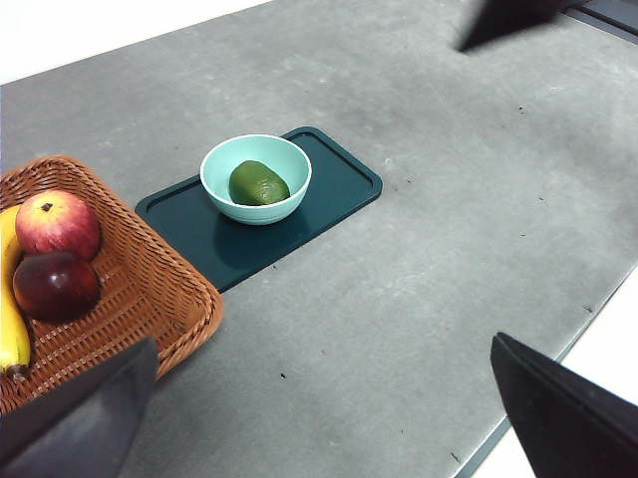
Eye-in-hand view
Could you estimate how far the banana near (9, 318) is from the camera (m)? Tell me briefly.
The camera sees the banana near (9, 318) at a depth of 0.383 m.
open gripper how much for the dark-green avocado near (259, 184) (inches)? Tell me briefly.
The real-world width of the dark-green avocado near (259, 184) is close to 2.5 in.
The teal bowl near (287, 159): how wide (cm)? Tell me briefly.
The breadth of the teal bowl near (287, 159) is about 11.8 cm.
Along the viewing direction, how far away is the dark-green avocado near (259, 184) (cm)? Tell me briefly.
In camera coordinates, the dark-green avocado near (259, 184) has a depth of 48.8 cm.
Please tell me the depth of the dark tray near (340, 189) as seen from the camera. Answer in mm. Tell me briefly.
From where the picture was taken, the dark tray near (340, 189) is about 555 mm away.
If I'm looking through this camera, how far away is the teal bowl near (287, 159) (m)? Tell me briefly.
In this image, the depth of the teal bowl near (287, 159) is roughly 0.519 m.
